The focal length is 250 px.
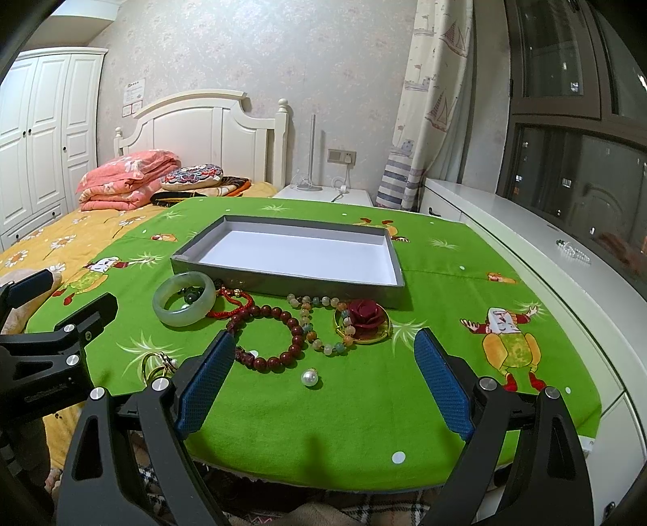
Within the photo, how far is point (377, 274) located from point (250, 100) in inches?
60.58

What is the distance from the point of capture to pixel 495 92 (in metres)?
0.738

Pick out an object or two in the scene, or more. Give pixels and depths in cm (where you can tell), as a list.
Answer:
- pastel bead string (320, 324)
- shallow grey box (283, 279): 27.1 cm
- dark red bead bracelet (271, 336)
- white window ledge (546, 251)
- pale jade bangle (184, 298)
- red cord bracelet (236, 299)

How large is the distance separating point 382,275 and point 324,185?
1.325m

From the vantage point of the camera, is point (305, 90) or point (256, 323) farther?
point (305, 90)

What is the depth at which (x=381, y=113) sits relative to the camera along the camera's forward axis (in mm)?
1281

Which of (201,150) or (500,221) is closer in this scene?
(500,221)

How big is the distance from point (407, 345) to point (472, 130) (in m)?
1.103

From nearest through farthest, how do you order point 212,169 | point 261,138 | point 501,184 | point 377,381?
point 377,381 → point 501,184 → point 212,169 → point 261,138

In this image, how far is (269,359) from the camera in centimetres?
19.9

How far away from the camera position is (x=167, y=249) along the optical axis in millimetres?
368

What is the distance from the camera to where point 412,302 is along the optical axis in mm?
294

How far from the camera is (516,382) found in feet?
0.590

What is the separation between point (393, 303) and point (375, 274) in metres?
0.073

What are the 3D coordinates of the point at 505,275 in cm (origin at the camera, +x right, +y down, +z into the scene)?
(32.8, 1.5, 37.0)

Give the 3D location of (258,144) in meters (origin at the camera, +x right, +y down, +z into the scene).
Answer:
(-0.422, -0.774, 1.405)

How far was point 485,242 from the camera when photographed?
50.4 centimetres

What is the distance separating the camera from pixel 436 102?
77.5cm
